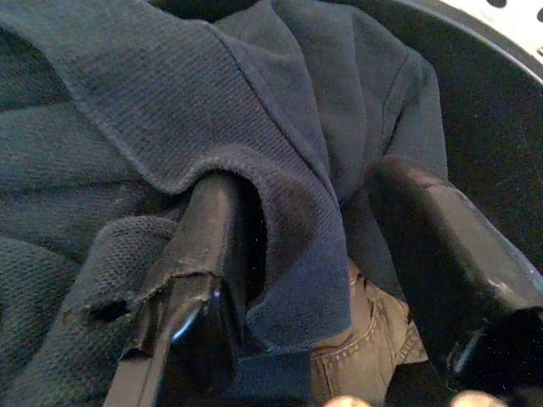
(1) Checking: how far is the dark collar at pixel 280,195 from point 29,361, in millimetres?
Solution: 61 millimetres
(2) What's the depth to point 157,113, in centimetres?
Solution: 8.8 centimetres
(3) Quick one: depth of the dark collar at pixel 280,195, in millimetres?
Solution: 83 millimetres
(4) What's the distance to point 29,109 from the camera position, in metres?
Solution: 0.090 metres
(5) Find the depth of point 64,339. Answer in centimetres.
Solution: 6.4 centimetres
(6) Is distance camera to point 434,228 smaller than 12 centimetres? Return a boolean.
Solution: True
